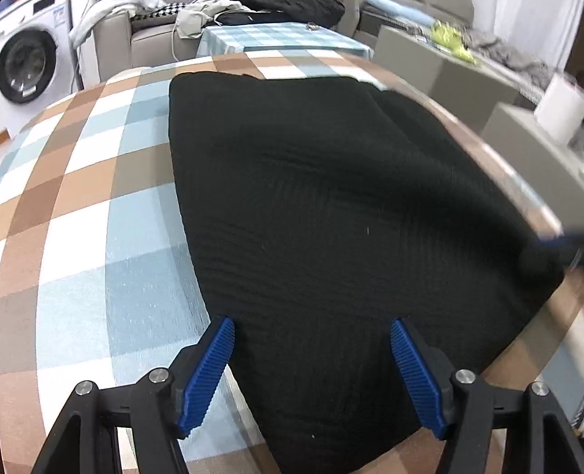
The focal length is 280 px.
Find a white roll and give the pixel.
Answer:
(562, 107)

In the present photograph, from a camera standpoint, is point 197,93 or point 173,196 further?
point 197,93

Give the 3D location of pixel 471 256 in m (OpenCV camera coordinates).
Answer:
(0.132, 0.013, 0.174)

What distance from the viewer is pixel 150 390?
6.4 cm

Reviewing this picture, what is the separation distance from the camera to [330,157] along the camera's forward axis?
0.199 metres

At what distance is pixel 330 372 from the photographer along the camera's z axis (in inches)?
4.81

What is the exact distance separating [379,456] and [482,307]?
12.0 cm

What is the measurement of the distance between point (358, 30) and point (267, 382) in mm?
2841

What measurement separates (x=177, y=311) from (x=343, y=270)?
0.099 m

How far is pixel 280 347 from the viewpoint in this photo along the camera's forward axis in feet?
0.421

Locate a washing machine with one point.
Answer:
(25,67)

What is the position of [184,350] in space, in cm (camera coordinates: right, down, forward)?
(-3.8, 3.9, 8.6)

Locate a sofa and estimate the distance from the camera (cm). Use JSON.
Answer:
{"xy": [156, 39], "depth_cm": 106.0}

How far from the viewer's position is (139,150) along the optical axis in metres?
0.232

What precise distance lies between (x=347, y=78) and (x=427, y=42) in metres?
0.665

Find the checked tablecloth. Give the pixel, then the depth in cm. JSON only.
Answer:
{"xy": [93, 244], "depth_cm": 16.5}

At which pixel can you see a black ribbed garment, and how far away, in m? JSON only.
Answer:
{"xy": [342, 215], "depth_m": 0.182}

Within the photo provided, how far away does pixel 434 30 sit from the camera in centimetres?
69.4

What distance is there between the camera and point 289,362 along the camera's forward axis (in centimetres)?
12.4

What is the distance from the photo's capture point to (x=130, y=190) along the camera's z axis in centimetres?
20.0

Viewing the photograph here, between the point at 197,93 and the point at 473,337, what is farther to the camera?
the point at 197,93

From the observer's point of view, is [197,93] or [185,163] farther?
[197,93]
